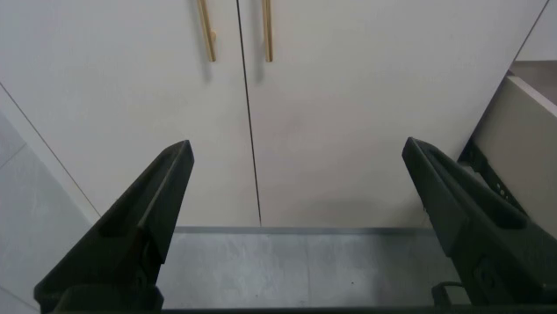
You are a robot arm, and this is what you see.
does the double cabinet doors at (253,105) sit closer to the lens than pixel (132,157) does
yes
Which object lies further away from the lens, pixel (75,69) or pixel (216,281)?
pixel (216,281)
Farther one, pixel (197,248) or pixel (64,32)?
pixel (197,248)
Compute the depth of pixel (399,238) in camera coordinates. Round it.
approx. 83cm
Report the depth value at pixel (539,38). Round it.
approx. 41cm
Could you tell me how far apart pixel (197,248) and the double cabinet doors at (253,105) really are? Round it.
approx. 52cm
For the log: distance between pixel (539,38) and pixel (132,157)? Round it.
approx. 71cm
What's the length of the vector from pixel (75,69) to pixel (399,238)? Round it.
approx. 86cm
